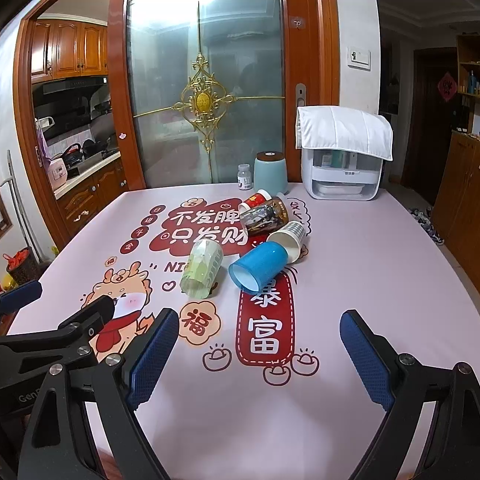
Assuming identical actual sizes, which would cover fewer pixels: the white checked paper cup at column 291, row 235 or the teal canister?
the teal canister

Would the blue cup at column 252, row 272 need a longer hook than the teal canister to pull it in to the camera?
no

